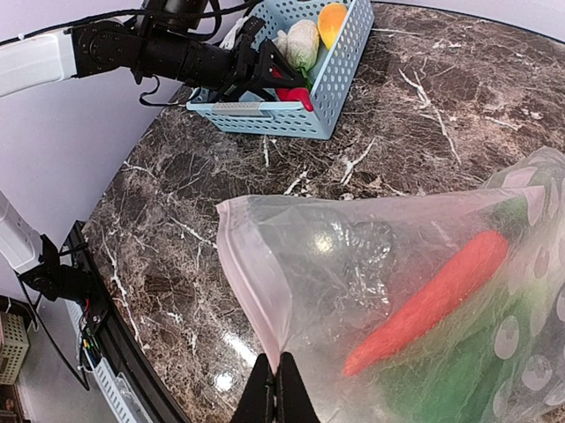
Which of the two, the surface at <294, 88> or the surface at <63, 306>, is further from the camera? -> the surface at <63, 306>
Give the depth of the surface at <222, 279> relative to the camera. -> 362 mm
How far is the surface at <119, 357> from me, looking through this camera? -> 391 mm
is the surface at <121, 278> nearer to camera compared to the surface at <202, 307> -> no
